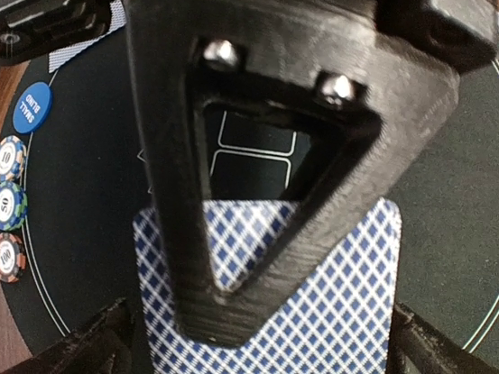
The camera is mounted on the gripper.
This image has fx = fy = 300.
Q1. L/R offset to the blue disc at (34, 103) from the tips?
Options: 19.2 cm to the left | 19.2 cm to the right
A1. 19.2 cm to the left

Q2. In the gripper's camera frame: up or down to point at the blue disc at (34, 103)?
Options: down | up
A2. up

Q3. Along the approach axis, how far is the blue disc at (34, 103) ahead of the jaws?
Options: 15.3 cm | 24.1 cm | 9.6 cm | 6.1 cm
A3. 15.3 cm

